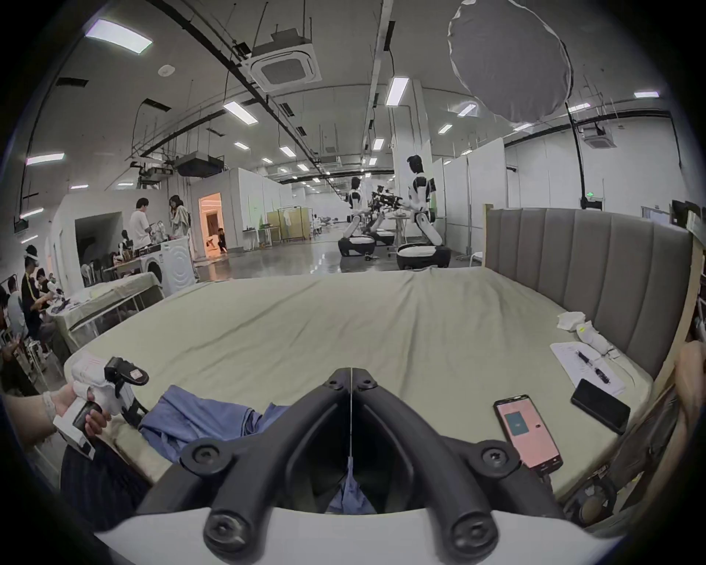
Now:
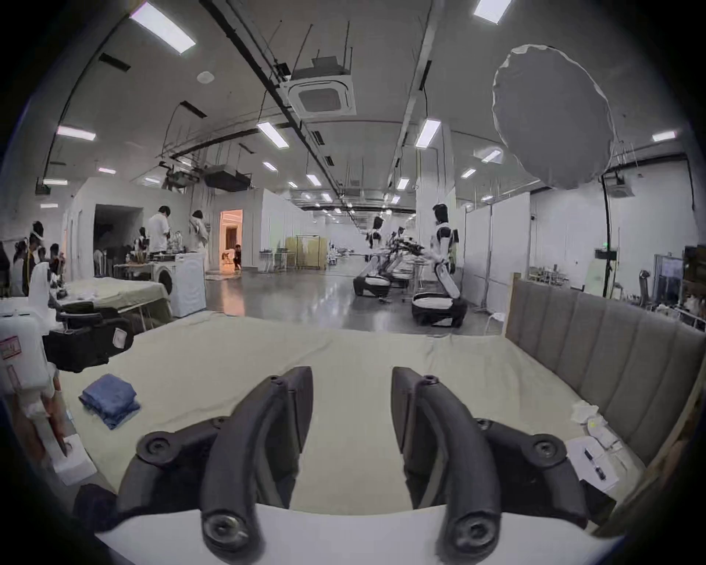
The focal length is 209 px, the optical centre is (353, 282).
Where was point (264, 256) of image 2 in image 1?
[248, 234]
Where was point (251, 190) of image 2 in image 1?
[225, 172]
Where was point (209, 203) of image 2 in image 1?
[185, 193]
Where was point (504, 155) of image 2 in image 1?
[480, 108]
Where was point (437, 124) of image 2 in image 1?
[405, 80]
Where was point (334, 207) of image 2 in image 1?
[312, 177]
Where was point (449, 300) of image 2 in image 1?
[432, 248]
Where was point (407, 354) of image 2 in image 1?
[387, 284]
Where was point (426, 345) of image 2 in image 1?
[405, 276]
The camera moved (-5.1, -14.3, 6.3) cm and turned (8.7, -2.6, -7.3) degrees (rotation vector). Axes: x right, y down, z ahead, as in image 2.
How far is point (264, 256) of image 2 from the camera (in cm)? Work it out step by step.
Same point in image 1: (248, 234)
Lens distortion: too large to triangulate
Estimated depth ≈ 698.7 cm
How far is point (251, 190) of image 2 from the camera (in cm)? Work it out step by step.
Same point in image 1: (225, 172)
Lens distortion: too large to triangulate
Estimated depth ≈ 659.5 cm
